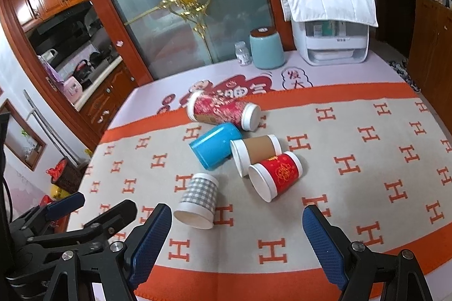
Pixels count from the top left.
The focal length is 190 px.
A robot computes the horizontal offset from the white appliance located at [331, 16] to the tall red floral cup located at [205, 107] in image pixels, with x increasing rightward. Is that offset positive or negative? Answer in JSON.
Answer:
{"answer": "negative"}
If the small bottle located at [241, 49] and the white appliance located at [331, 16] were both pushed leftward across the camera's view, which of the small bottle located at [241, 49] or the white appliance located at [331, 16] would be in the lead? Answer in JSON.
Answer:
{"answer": "the small bottle"}
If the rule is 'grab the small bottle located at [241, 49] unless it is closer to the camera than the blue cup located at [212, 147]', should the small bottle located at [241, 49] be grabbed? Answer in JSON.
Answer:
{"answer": "yes"}
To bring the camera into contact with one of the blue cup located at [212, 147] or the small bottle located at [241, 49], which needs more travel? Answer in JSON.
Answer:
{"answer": "the small bottle"}
